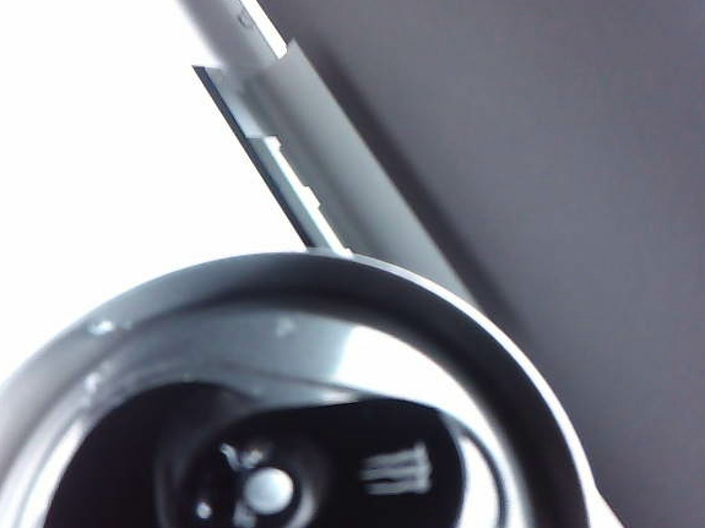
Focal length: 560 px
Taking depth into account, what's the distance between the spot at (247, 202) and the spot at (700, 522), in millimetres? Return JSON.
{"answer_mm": 431}
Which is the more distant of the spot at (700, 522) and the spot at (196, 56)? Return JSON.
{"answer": "spot at (196, 56)"}
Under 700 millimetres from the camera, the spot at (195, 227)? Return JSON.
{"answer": true}
